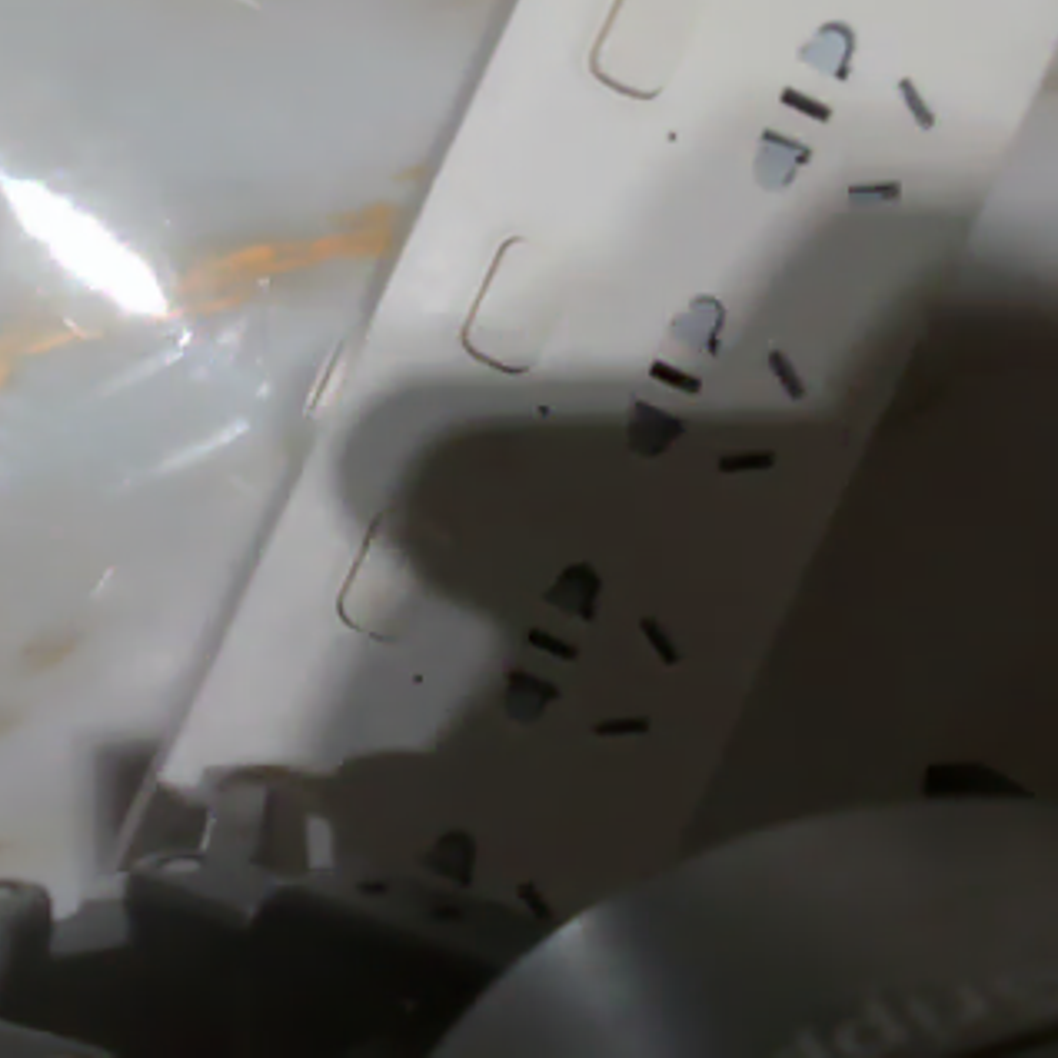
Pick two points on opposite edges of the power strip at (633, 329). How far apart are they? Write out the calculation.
Physical size ~ 7.1 cm
Opposite edges: (416, 227), (864, 438)
Apparent size = sqrt((864 - 416)**2 + (438 - 227)**2) = 495 px
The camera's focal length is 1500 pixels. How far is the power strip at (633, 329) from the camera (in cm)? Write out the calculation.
Depth = focal length * physical size / apparent size = 1500 * 7.1 / 495 = 21.5 cm
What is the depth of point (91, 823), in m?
0.239
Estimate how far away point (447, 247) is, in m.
0.211
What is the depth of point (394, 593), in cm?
21.3
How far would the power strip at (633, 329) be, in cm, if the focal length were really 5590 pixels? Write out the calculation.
Depth = focal length * physical size / apparent size = 5590 * 7.1 / 495 = 80.2 cm
